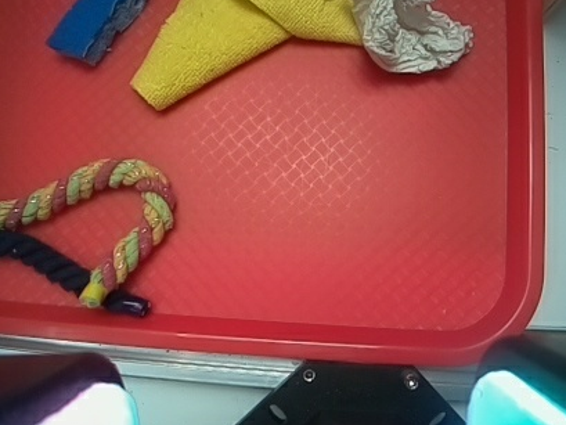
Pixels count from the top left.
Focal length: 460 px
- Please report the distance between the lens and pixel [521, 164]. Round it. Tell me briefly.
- Pixel [521, 164] sits 11 in from the camera.
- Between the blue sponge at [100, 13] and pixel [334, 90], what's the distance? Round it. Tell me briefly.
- The actual distance between the blue sponge at [100, 13] and pixel [334, 90] is close to 6 in.
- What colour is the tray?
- The tray is red.
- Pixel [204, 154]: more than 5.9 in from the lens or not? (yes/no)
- Yes
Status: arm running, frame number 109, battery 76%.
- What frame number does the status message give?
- The status message gives frame number 109.
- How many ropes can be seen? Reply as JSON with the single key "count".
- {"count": 2}
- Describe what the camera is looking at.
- The camera looks down at a tray with a textured base and a raised rim. Some cloth, a crumpled item and a blue piece lie along the top, and ropes lie at the left. Parts of the gripper show along the bottom edge.
